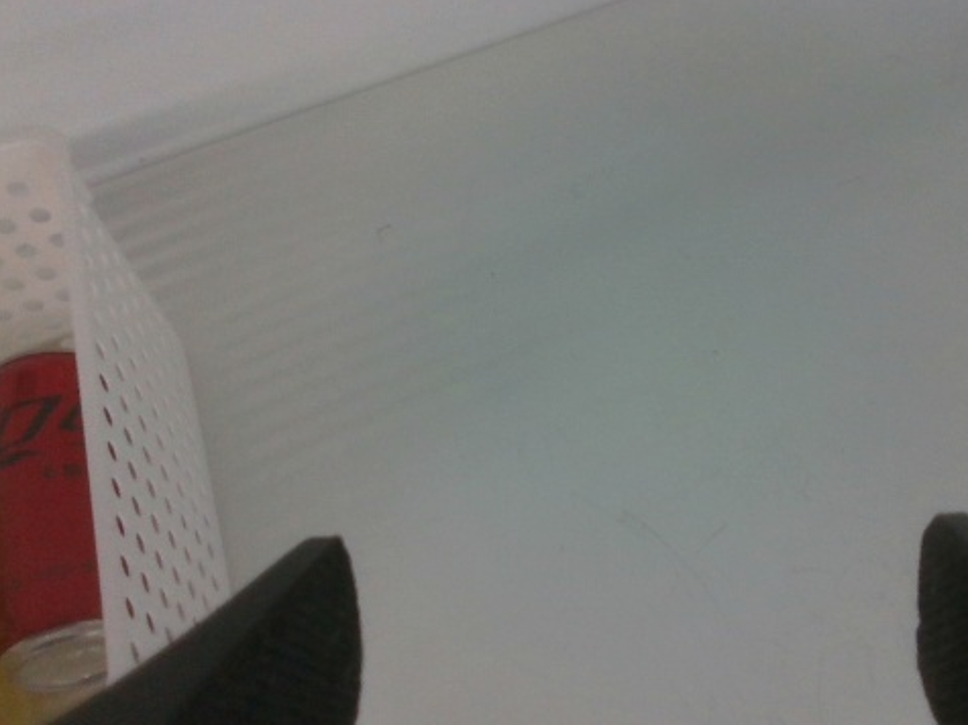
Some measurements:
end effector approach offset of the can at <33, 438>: 26.2 centimeters
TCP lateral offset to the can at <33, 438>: Left: 25.5 centimeters
